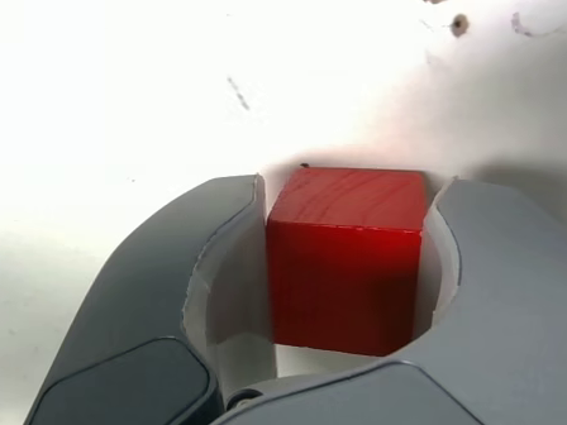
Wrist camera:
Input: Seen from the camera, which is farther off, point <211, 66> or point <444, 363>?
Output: point <211, 66>
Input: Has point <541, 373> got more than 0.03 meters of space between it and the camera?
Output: yes
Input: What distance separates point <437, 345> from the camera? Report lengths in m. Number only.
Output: 0.07
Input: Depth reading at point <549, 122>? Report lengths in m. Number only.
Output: 0.14
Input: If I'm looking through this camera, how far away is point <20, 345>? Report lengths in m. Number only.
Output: 0.23
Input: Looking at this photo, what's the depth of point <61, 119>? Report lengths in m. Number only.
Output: 0.17
